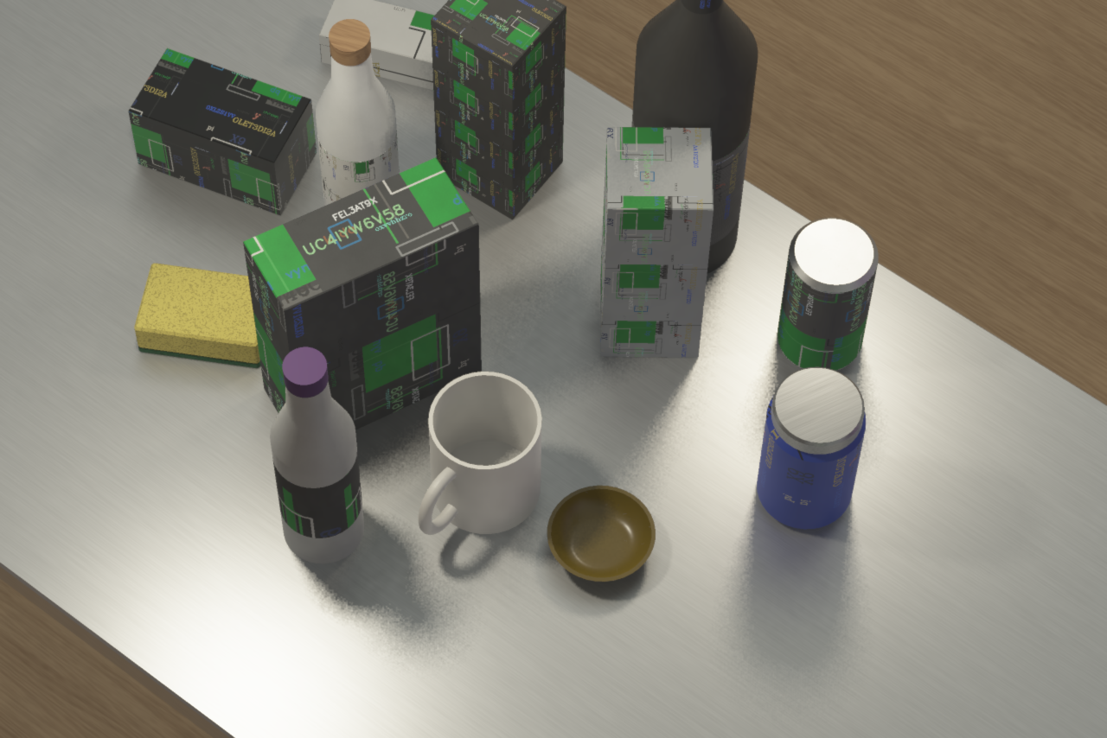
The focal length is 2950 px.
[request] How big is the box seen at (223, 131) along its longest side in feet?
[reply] 0.5
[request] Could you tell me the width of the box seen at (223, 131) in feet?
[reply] 0.3
